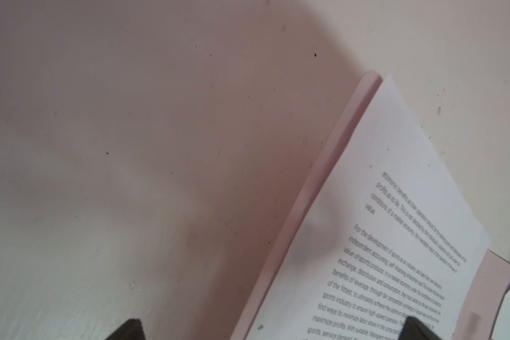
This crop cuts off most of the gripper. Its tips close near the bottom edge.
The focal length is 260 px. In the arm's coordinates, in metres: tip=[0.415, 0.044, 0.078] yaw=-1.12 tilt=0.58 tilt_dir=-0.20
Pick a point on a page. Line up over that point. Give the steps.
Page: at (391, 242)
Where the gripper would land: (224, 278)
Offset right in the picture ≈ 0.097 m
Offset up in the picture ≈ 0.020 m
Picture right, in the arm's axes = (cos(yaw), sin(yaw)) = (cos(-1.12), sin(-1.12)) = (0.436, -0.900)
Picture up, in the arm's axes = (-sin(yaw), cos(yaw)) = (0.900, 0.436)
Move = offset right * picture right + offset up * picture up = 0.097 * (0.436, -0.900) + 0.020 * (0.900, 0.436) = (0.060, -0.079) m
New position = tip + move = (0.415, 0.044) + (0.060, -0.079) = (0.475, -0.035) m
Distance to move = sqrt(0.060^2 + (-0.079)^2) = 0.099 m
Lined up already (within 0.02 m)? 0.099 >= 0.02, so no
